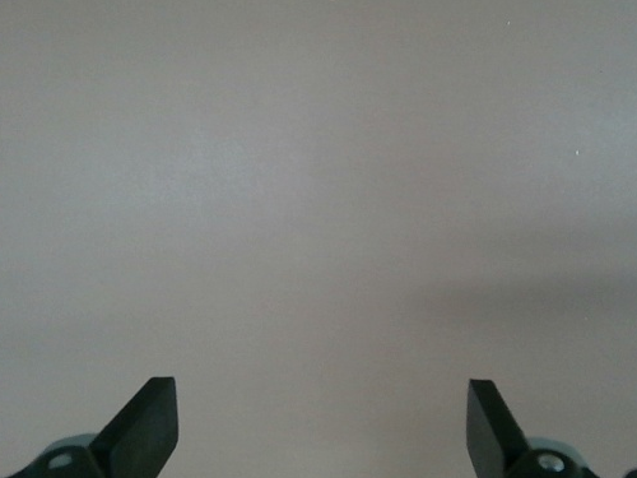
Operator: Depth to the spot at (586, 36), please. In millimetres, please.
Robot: Looks like 565 mm.
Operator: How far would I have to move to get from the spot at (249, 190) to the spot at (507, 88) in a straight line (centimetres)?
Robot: I'd say 34.1 cm.
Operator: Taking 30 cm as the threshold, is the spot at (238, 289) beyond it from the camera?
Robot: yes
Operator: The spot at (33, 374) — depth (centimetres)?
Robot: About 67.1 cm.
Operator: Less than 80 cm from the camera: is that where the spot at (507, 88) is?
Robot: yes
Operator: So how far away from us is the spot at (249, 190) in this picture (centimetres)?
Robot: Depth: 62.2 cm.
